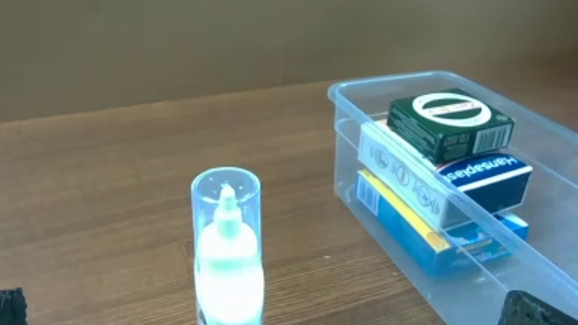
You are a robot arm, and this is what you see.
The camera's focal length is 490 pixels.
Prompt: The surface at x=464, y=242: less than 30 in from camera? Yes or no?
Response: Yes.

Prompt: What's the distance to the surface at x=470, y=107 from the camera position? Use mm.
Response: Roughly 371 mm.

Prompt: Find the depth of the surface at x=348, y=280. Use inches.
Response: Roughly 14.1 in.

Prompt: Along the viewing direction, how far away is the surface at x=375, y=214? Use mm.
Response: Roughly 382 mm.

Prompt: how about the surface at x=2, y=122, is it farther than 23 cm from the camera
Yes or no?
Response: Yes.

